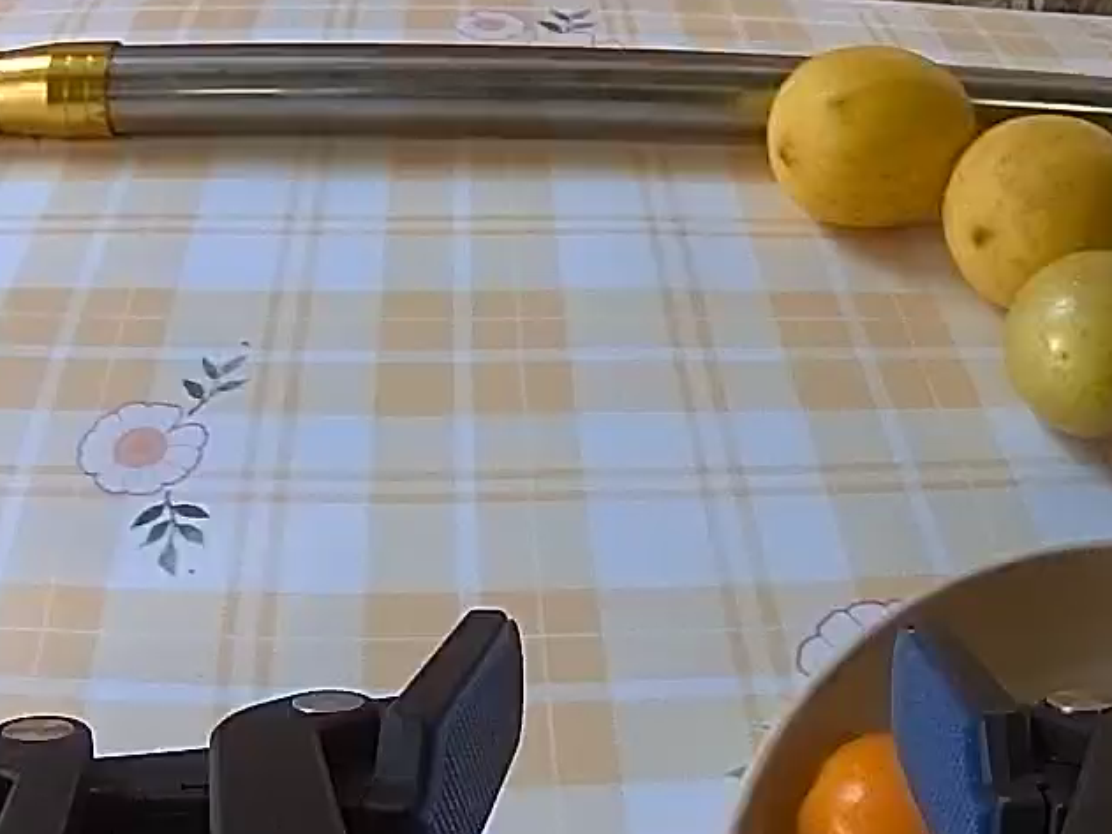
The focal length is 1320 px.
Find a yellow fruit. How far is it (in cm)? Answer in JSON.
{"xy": [866, 127], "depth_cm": 36.3}
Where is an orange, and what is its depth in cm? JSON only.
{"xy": [857, 829], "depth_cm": 20.1}
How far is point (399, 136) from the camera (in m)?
0.406
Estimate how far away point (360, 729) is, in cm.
10.1
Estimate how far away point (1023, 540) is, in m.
0.302
